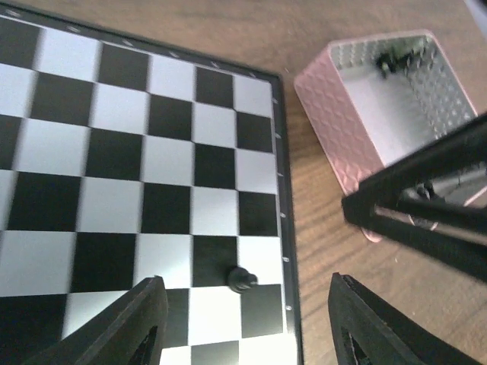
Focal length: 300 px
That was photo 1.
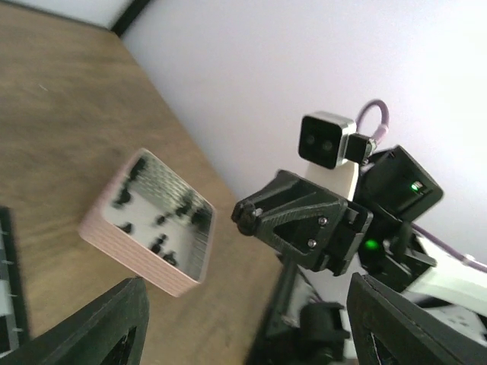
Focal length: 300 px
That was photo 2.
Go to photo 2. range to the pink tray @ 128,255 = 38.5 centimeters
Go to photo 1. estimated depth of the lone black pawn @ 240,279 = 18.4 centimeters
